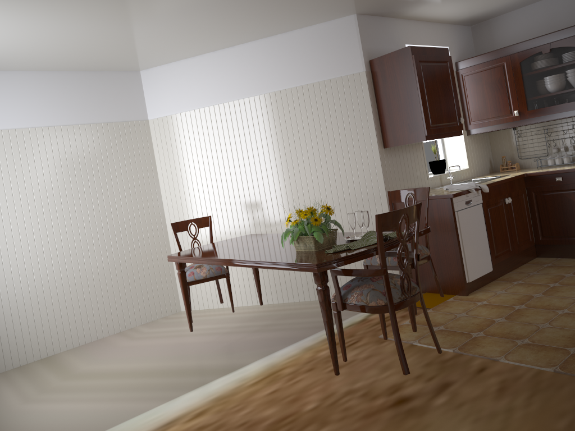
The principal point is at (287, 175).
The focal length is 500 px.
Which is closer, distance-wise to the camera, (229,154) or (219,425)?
(219,425)

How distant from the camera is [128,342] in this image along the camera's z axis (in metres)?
4.21

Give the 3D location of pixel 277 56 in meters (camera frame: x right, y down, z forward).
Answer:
(-0.09, -1.09, 4.53)

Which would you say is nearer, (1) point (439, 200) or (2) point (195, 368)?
(2) point (195, 368)

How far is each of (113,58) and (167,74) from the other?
62 cm

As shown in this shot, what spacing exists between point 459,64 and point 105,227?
388 centimetres

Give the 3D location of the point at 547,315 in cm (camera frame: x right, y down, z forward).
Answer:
(168, 90, 320)

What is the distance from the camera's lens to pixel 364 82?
4288 mm

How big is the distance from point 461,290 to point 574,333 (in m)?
1.08

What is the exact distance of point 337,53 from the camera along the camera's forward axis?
4.36 m

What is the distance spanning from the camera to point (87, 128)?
4.60 meters

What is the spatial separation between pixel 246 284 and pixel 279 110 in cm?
168

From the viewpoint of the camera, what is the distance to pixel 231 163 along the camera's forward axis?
15.5 ft

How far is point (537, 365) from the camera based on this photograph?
2.54 metres

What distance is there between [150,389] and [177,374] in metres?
0.22

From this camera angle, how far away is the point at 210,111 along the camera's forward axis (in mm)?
4759

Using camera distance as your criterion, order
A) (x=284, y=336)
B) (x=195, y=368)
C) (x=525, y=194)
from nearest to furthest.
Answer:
(x=195, y=368) < (x=284, y=336) < (x=525, y=194)

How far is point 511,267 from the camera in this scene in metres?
4.38

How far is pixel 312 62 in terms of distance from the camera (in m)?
4.43

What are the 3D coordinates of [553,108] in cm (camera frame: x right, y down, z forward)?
(241, -61, 450)

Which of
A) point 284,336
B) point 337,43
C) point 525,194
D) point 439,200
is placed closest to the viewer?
point 284,336

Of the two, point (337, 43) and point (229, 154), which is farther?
point (229, 154)

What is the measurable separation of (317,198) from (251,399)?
2079 mm
